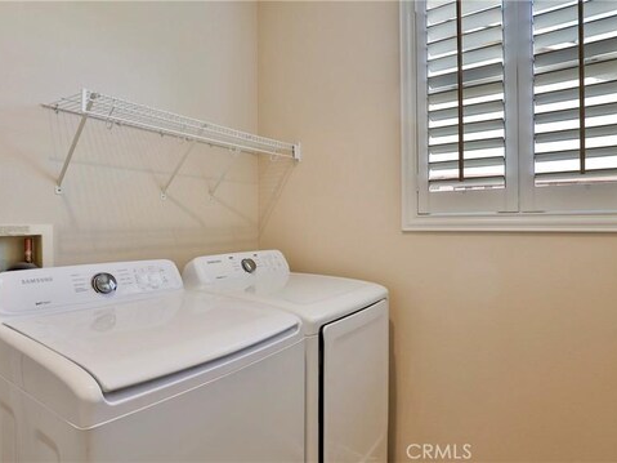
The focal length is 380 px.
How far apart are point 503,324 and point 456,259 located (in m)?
0.28

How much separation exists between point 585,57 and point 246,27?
5.08ft

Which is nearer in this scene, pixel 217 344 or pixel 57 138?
pixel 217 344

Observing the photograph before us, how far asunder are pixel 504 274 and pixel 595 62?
765 mm

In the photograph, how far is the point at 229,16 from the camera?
1934 millimetres

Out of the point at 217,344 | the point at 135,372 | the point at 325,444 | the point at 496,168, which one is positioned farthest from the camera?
the point at 496,168

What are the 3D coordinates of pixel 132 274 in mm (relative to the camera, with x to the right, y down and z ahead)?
(-604, 145, 1253)

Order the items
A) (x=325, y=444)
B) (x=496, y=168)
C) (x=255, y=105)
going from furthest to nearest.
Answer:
(x=255, y=105) → (x=496, y=168) → (x=325, y=444)

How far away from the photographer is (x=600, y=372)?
1.34 meters

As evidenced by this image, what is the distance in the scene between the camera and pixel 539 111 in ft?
4.63

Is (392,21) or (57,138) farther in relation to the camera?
(392,21)

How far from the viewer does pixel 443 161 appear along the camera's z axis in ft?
5.19

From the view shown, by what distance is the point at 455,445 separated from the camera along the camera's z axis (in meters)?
1.59

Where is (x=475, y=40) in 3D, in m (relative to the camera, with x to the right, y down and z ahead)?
(0.64, -0.74, 1.52)

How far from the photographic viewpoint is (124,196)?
1.45 meters

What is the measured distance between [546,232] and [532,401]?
62 centimetres

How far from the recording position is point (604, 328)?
133 cm

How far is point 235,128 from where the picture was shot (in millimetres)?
1955

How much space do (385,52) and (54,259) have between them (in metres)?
1.56

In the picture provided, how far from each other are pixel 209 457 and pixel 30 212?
0.97 metres

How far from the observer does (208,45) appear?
1.80 meters

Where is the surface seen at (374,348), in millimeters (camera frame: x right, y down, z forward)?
(239, 433, 1421)

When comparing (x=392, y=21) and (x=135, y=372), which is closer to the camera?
(x=135, y=372)
